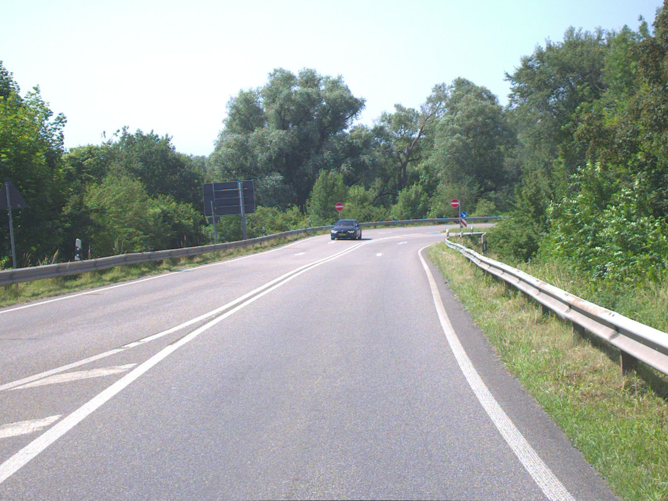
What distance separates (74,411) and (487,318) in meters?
11.4

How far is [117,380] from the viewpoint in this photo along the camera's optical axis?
14310 mm

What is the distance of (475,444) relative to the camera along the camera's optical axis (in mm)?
10251

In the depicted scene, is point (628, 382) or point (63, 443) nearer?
point (63, 443)

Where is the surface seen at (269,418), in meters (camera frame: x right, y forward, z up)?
(-0.51, 11.43, -1.33)

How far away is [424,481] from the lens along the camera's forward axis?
878cm

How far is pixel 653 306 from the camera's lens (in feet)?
91.1

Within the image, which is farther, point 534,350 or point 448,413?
point 534,350

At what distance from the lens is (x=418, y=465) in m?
9.31

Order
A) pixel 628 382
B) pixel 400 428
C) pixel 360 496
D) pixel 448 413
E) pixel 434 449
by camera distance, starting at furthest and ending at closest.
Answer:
pixel 628 382, pixel 448 413, pixel 400 428, pixel 434 449, pixel 360 496

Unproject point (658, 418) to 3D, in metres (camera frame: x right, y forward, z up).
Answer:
(2.62, 11.51, -1.35)

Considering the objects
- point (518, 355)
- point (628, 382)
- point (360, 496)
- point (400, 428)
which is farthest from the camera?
point (518, 355)

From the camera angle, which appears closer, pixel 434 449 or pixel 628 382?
pixel 434 449

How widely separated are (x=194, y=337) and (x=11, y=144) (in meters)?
29.2

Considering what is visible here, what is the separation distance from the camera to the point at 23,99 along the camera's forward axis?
5359 centimetres

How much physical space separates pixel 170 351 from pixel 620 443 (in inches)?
347

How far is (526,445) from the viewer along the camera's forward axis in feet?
33.6

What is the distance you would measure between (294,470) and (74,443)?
6.18 ft

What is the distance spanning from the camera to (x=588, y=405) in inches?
478

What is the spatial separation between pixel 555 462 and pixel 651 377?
4143 millimetres

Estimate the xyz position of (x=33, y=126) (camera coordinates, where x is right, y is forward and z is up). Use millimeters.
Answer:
(-9784, 46663, 4003)

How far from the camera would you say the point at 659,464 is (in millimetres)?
8923

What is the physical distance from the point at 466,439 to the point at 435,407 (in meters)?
1.83
